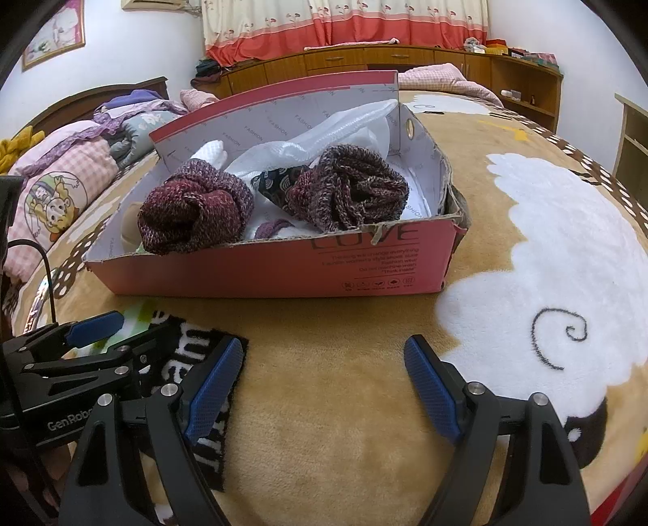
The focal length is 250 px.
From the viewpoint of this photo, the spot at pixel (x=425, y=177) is 0.161 m away.
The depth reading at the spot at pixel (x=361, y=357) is 0.113 m.
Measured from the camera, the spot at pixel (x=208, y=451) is 0.086 m away.
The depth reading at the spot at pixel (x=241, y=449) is 0.087 m.
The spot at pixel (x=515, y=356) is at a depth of 0.092 m.
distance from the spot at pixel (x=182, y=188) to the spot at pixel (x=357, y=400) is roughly 0.119 m
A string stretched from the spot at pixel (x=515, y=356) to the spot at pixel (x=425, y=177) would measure 0.132 m.
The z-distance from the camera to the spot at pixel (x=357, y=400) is 0.099 m.
